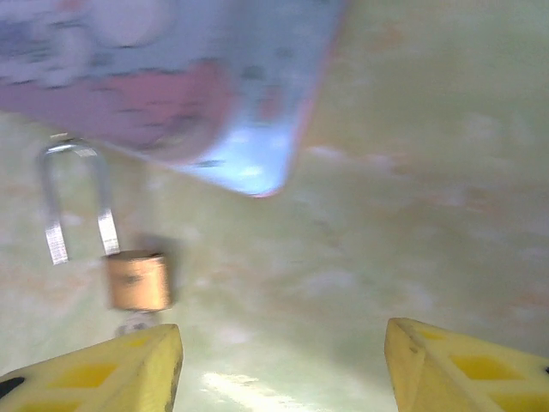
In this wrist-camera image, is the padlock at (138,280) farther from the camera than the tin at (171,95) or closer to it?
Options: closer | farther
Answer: farther
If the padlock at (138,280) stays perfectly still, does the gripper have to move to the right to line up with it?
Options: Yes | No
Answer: No
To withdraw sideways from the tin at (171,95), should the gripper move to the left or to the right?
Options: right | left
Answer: right
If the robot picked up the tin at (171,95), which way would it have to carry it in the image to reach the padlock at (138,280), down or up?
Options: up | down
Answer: down
